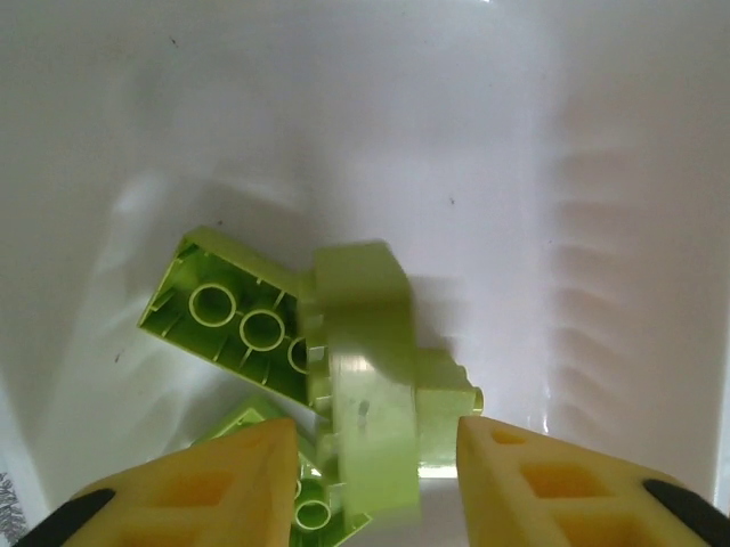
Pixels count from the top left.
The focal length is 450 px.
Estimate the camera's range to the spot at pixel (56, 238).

Approximately 14.0 cm

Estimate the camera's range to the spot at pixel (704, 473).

Approximately 11.2 cm

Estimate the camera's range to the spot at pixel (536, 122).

Approximately 14.1 cm

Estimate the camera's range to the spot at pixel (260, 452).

Approximately 7.4 cm

